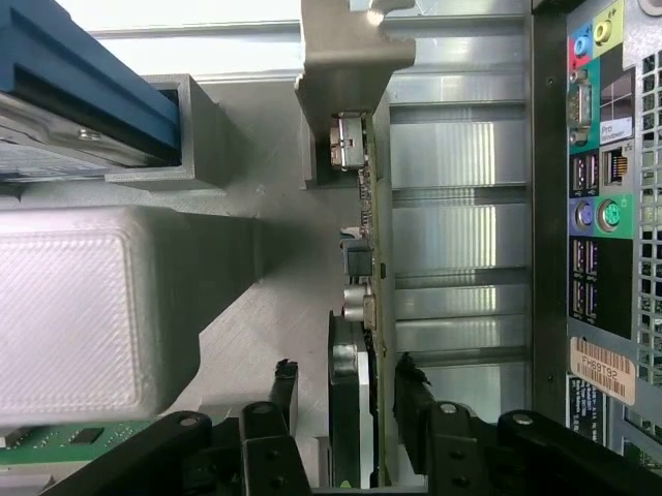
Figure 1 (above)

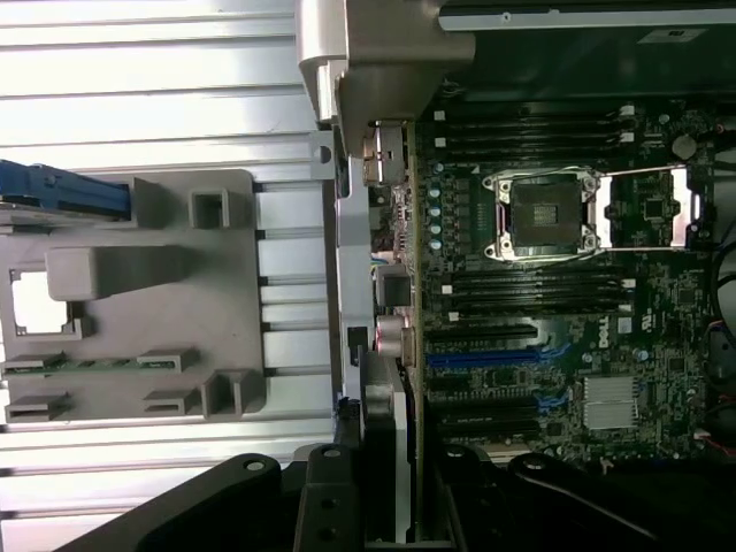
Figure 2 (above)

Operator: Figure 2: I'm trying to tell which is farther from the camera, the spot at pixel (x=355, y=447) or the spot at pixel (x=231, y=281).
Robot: The spot at pixel (x=231, y=281)
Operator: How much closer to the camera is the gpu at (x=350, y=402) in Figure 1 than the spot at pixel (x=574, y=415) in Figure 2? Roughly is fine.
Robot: 10in
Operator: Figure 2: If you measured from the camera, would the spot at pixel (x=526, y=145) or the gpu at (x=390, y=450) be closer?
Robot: The gpu at (x=390, y=450)
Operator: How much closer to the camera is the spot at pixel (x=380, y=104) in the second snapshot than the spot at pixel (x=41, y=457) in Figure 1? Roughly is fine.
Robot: 2in
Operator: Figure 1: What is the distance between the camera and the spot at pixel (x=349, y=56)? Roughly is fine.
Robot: 3in
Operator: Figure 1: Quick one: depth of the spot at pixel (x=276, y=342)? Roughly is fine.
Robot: 8in
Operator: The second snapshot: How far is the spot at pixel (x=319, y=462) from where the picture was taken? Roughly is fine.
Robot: 4in
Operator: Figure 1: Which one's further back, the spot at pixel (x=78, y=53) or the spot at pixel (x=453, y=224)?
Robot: The spot at pixel (x=453, y=224)
